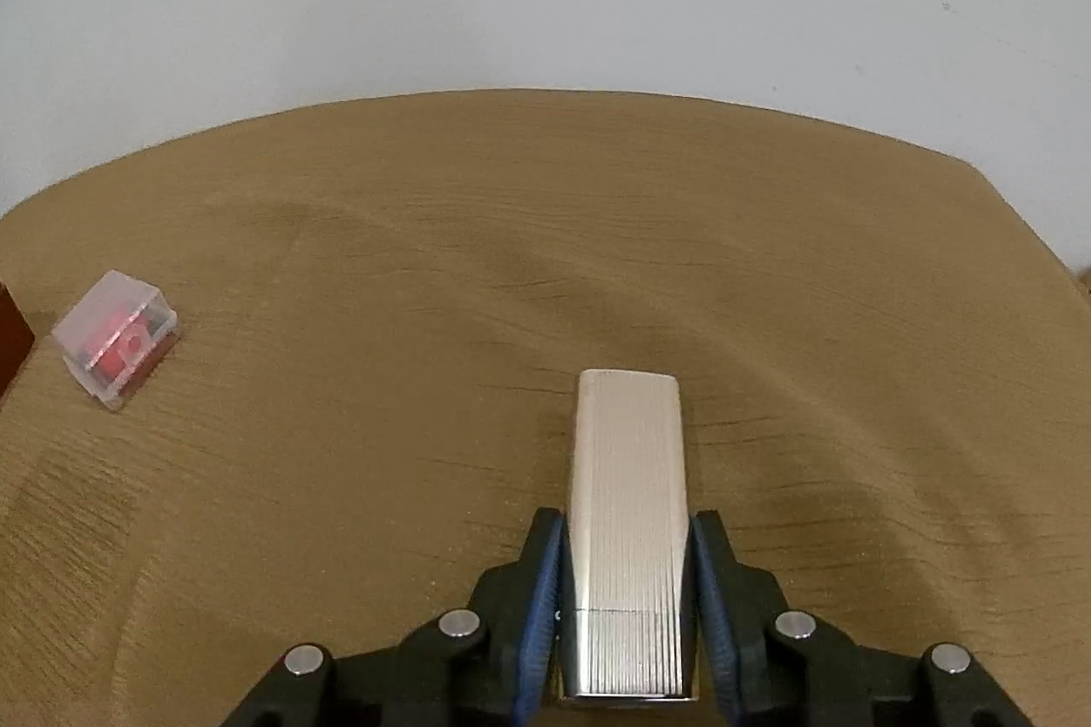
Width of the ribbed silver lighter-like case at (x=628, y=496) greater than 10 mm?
yep
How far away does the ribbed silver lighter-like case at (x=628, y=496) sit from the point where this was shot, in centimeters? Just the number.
11.4
